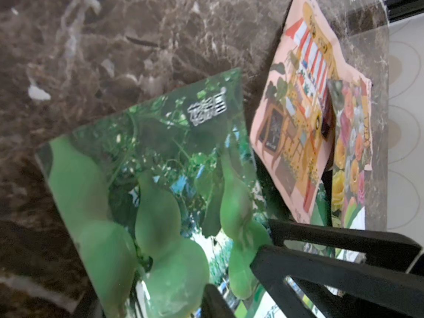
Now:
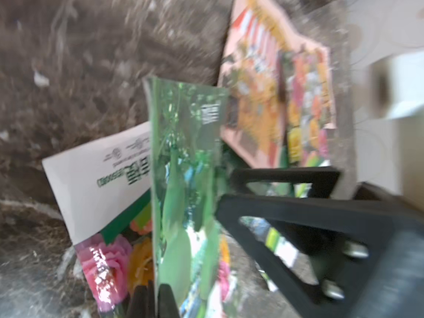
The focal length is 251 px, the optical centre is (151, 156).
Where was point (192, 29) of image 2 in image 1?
[238, 44]
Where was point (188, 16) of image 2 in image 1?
[235, 27]
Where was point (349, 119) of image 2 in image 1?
[384, 159]
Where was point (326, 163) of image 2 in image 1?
[362, 211]
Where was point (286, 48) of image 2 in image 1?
[336, 77]
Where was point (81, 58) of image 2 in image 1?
[99, 68]
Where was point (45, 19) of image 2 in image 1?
[54, 8]
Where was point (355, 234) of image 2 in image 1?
moved
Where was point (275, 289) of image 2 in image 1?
out of view
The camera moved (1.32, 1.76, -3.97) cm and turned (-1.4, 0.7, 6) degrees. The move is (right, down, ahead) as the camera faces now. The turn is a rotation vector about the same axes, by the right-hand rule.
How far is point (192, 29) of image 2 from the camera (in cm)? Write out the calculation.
In image 1: (238, 44)
Lens distortion: small, but non-square pixels can throw off triangulation
Depth: about 19.5 cm
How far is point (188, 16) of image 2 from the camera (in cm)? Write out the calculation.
In image 1: (235, 27)
Lens distortion: small, but non-square pixels can throw off triangulation
Depth: about 19.3 cm
